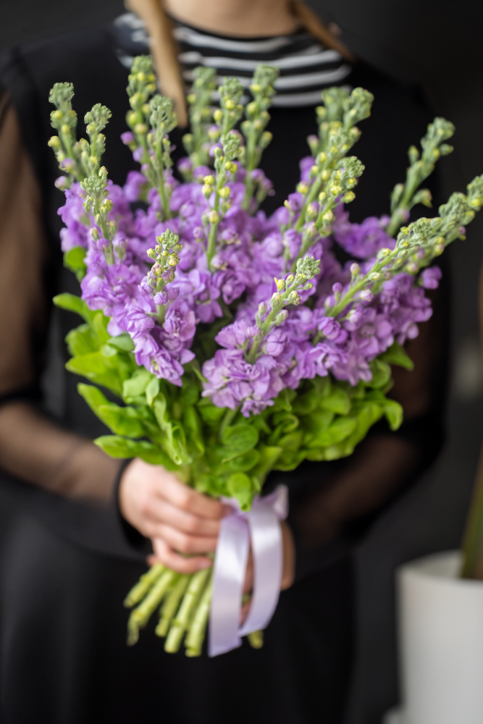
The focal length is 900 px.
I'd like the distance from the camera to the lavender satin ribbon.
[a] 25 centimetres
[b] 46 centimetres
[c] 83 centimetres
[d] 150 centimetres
[c] 83 centimetres
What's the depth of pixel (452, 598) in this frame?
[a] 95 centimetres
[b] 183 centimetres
[a] 95 centimetres
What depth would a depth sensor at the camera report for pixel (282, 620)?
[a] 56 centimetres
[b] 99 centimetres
[b] 99 centimetres
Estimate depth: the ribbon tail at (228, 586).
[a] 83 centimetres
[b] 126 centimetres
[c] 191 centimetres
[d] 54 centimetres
[a] 83 centimetres
